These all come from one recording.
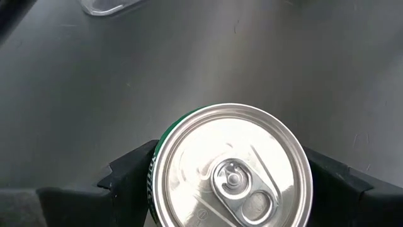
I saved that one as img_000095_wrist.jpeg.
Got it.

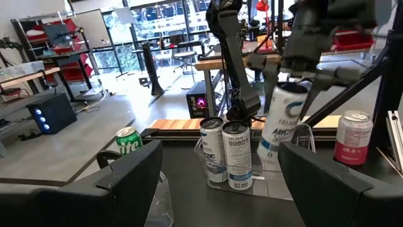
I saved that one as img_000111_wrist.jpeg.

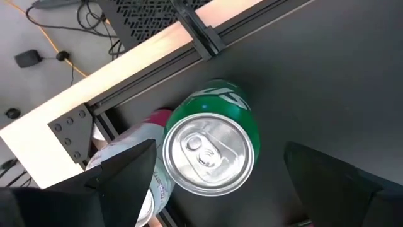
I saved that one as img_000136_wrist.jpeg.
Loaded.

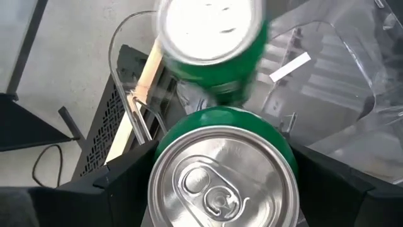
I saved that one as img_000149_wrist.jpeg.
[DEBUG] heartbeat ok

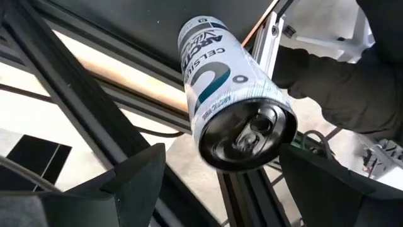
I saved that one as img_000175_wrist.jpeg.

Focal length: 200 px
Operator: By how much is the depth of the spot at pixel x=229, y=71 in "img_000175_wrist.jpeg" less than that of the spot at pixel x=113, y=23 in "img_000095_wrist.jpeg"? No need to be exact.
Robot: 4 inches
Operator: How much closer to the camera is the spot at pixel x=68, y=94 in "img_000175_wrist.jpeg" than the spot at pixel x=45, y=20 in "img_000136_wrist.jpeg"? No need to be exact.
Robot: 37 inches
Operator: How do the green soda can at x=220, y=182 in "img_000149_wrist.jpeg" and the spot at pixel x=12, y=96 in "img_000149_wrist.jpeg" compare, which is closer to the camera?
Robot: the green soda can at x=220, y=182 in "img_000149_wrist.jpeg"
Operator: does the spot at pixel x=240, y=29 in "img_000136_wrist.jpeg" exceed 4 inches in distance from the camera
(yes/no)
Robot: yes
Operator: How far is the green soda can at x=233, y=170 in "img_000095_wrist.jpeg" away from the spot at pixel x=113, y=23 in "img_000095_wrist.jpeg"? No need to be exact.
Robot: 9 inches
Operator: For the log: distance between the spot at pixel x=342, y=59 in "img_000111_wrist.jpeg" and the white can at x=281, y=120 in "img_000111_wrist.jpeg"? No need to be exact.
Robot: 187 inches
